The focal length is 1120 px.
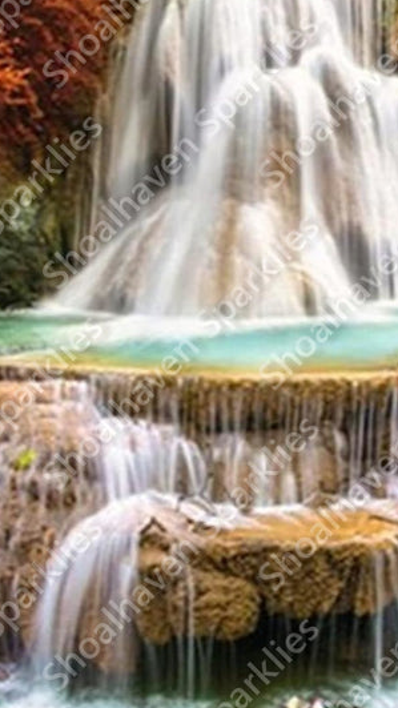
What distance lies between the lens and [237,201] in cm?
708

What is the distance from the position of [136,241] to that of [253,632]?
3198 mm

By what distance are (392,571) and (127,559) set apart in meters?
1.04

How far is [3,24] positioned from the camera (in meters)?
7.00

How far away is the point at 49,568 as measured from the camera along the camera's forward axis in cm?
469

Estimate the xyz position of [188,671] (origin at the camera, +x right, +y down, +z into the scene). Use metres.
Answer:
(-0.04, 1.24, 4.56)

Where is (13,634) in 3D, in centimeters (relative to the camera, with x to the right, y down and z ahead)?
(-75, 114, 476)

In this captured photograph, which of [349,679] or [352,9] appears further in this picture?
[352,9]

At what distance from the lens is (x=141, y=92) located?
757 cm

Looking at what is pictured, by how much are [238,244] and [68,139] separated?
1.56 m

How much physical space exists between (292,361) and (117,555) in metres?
1.35

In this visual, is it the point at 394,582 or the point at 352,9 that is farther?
the point at 352,9

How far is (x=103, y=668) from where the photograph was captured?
180 inches

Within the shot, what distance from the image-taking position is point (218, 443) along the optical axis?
4934 mm

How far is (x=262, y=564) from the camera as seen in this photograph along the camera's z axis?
4381 mm

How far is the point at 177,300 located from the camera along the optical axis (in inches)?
266

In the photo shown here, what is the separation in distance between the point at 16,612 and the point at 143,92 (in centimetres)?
401

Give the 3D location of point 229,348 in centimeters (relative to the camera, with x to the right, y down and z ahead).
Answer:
(16, -3, 572)

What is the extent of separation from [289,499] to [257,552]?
0.56 m

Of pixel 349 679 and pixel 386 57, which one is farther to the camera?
pixel 386 57

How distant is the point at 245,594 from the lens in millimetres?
4378
